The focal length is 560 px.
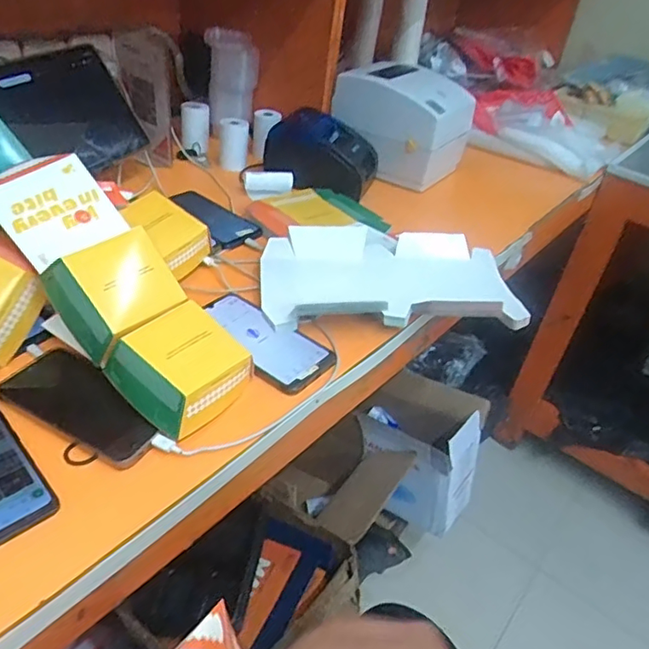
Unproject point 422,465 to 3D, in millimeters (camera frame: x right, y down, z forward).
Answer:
(187, 270, 1072)

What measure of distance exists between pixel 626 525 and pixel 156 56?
1.547 m

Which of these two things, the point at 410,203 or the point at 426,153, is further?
the point at 410,203

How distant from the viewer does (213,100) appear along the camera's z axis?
1042mm

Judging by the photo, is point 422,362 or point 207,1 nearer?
point 207,1

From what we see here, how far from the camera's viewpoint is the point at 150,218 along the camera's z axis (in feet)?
2.285

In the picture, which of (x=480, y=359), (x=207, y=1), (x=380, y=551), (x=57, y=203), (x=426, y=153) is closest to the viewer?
(x=57, y=203)

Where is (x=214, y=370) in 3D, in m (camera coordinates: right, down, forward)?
(-0.104, 0.043, 0.527)

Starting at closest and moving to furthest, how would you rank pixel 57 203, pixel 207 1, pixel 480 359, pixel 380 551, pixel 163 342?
1. pixel 163 342
2. pixel 57 203
3. pixel 207 1
4. pixel 380 551
5. pixel 480 359

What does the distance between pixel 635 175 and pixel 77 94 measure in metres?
1.061

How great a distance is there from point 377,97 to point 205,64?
14.35 inches

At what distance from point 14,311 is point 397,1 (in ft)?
3.643

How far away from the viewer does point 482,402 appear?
113.6 cm

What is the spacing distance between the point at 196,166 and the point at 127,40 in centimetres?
21.5

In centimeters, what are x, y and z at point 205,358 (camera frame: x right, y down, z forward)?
(-11.3, 3.3, 53.0)

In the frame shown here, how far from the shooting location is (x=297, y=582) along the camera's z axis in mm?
891

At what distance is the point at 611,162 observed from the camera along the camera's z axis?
3.876ft

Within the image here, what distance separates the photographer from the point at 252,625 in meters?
0.861

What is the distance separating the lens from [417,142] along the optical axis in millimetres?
963

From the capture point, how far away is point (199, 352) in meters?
0.530

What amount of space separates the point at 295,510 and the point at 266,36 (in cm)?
84.9

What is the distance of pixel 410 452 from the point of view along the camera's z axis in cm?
106.9
